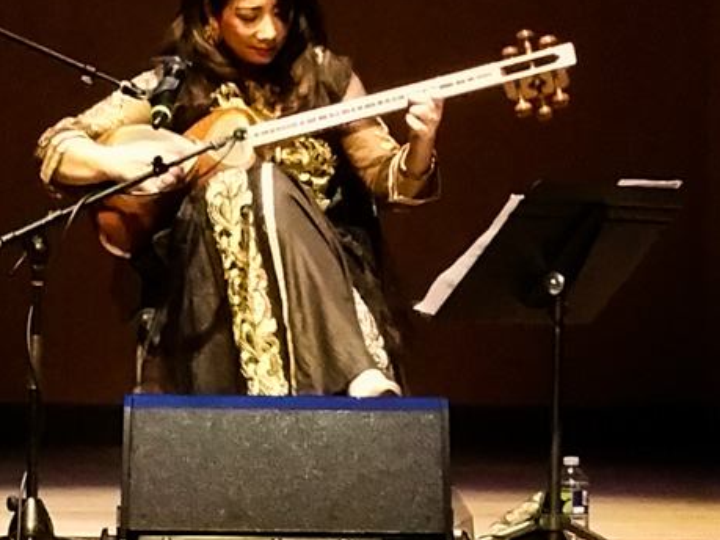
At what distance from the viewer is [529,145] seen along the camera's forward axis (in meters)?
11.8

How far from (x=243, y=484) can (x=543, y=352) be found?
21.0 feet

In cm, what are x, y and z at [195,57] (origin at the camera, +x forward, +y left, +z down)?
(732, 32, -42)

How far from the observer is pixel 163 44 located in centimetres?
742

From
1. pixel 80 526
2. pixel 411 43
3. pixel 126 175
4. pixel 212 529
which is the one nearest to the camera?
pixel 212 529

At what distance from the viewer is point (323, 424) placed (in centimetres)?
556

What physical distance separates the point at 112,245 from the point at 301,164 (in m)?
0.40

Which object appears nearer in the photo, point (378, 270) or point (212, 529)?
point (212, 529)

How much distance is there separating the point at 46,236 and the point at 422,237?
5114 millimetres

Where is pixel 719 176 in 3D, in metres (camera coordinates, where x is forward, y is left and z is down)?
(11.90, -1.14, -0.30)

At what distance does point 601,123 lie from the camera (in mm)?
11809

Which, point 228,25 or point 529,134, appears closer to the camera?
point 228,25

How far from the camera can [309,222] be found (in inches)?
262

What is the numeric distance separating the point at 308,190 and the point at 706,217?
5.09 m

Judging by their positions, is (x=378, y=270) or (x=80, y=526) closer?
(x=378, y=270)

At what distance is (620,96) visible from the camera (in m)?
11.8

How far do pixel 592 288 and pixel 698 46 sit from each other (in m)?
4.87

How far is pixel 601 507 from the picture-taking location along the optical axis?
9.15 m

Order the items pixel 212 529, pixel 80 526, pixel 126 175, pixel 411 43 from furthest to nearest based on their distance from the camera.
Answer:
1. pixel 411 43
2. pixel 80 526
3. pixel 126 175
4. pixel 212 529

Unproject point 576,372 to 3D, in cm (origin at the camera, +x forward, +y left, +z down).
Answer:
(1195, -69, 33)

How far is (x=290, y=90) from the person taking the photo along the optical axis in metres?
7.27

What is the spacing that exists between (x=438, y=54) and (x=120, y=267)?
14.6 feet

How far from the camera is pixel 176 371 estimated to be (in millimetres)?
6913
